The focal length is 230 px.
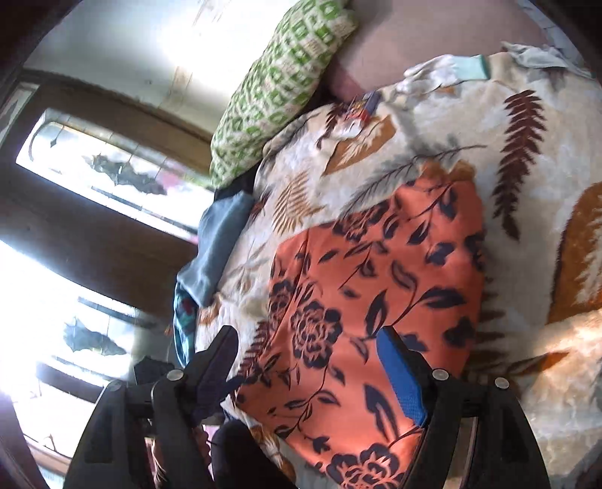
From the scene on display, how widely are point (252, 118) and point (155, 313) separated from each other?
989mm

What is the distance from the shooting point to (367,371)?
0.542 feet

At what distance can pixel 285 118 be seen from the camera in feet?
1.572

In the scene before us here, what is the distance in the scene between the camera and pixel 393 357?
3.54 inches

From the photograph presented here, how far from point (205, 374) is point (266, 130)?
23.16 inches

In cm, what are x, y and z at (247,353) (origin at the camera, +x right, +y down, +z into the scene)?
(-10.0, 15.2, 37.3)

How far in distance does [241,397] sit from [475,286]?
10.85 inches

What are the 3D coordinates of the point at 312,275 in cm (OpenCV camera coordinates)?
(0.7, 1.1, 25.2)

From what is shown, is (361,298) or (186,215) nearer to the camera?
(361,298)

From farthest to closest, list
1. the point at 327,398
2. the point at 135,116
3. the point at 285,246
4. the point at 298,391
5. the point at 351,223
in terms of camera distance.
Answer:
the point at 135,116 > the point at 285,246 > the point at 351,223 > the point at 298,391 > the point at 327,398

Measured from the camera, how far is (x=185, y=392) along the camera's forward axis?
0.066 m

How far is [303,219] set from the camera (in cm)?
40.5

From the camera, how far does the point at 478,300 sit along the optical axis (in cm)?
13.3

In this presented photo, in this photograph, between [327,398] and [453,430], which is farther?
[327,398]

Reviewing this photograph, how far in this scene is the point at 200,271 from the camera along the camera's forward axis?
610 mm

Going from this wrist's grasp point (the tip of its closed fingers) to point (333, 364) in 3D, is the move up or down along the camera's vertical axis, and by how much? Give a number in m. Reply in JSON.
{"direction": "down", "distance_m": 0.052}

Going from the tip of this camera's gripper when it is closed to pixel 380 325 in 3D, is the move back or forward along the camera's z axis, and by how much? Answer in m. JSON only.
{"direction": "forward", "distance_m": 0.041}

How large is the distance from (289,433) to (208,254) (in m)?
0.523

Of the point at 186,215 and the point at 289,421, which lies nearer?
the point at 289,421

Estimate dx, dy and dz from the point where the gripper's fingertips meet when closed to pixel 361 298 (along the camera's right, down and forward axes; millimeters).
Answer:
(47, -8, 65)

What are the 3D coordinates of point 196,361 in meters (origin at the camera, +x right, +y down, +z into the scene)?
(-0.044, 0.039, 0.081)

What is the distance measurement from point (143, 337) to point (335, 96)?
130.0 cm

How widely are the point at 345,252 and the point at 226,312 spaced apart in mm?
362

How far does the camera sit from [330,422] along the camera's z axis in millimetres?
165

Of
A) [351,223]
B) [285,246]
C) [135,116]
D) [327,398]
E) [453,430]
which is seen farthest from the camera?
[135,116]

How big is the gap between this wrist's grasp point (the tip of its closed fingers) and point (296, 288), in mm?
143

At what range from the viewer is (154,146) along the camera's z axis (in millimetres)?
895
